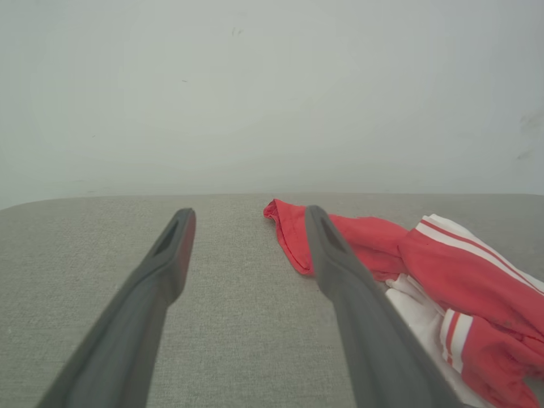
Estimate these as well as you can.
> Would you say pixel (53, 32) or the garment at (445, 289) is farther from the camera?
pixel (53, 32)
> Pixel (366, 249): less than 15 inches from camera?
yes
> So how far away from us is pixel (483, 355) in this picture, in inches?
7.1
> Let me know the depth of pixel (98, 306). [inches]
10.0
> Given pixel (335, 359) and pixel (156, 188), return the one farther from the camera.
pixel (156, 188)
